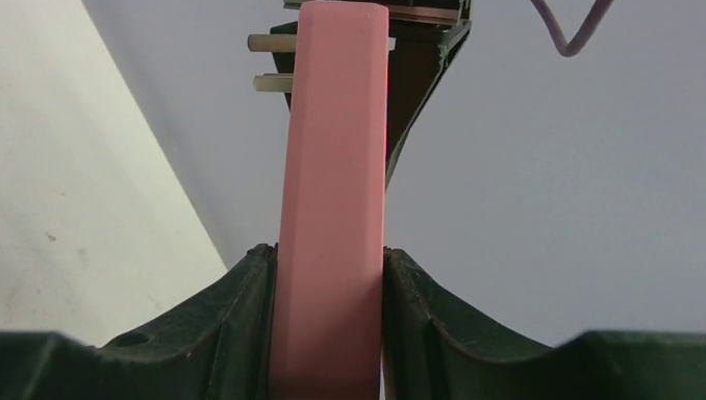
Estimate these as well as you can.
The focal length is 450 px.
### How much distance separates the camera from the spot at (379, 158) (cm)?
roughly 12.8 cm

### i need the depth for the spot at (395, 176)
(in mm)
roughly 690 mm

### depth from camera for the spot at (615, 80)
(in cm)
roughly 61.4 cm

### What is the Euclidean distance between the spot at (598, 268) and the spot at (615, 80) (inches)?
roughly 11.6 in

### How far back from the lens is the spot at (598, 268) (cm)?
roughly 73.1 cm

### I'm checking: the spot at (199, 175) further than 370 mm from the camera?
yep

